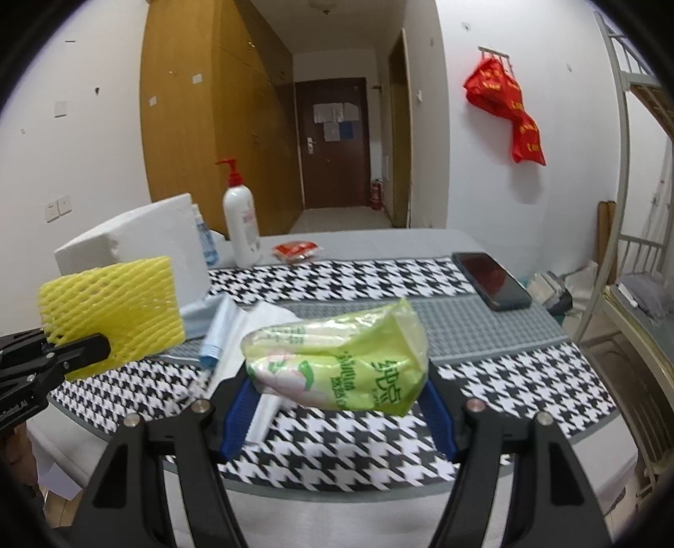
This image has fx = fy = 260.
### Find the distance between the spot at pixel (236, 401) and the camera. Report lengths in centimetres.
Approx. 7.7 centimetres.

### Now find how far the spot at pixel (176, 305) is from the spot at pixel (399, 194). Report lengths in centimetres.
Approx. 281.8 centimetres.

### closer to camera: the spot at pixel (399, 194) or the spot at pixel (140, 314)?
The spot at pixel (140, 314).

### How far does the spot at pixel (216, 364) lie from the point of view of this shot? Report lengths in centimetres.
Approx. 22.2 centimetres.

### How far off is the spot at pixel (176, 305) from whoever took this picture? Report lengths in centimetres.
Approx. 15.4 centimetres.

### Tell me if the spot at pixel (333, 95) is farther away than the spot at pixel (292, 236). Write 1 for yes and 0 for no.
1

